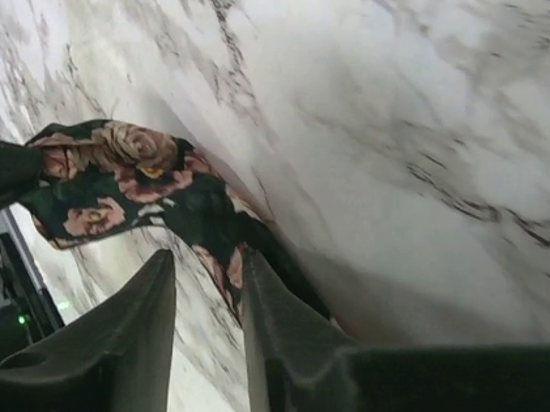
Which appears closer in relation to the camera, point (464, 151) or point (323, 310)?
point (464, 151)

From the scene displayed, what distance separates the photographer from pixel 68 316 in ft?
1.19

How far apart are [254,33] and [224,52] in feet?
0.05

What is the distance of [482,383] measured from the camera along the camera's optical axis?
0.03 metres

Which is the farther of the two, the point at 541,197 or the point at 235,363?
the point at 235,363

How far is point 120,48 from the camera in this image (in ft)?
0.66

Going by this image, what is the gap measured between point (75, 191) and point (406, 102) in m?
0.10

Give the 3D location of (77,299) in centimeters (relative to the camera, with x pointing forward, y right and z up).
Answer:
(33.3, -13.2, -6.2)

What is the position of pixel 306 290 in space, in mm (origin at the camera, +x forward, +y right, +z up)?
(146, 9, -24)

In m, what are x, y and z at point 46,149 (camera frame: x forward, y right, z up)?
(0.156, -0.072, 0.018)

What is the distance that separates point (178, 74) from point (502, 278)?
0.390ft

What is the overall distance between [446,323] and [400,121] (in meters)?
0.04

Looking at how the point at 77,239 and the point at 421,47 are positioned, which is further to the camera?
the point at 77,239

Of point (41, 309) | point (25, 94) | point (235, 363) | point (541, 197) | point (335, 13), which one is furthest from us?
point (41, 309)

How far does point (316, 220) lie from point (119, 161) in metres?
0.07

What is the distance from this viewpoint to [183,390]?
0.23 m

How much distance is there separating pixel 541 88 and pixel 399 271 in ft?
0.17

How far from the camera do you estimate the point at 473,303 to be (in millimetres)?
109

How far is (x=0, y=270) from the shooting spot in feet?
1.53

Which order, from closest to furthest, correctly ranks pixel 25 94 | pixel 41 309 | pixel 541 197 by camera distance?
pixel 541 197, pixel 25 94, pixel 41 309

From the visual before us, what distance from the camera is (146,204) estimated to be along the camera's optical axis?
0.16 m

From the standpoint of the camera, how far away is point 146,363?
97mm

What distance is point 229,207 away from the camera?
0.516 feet
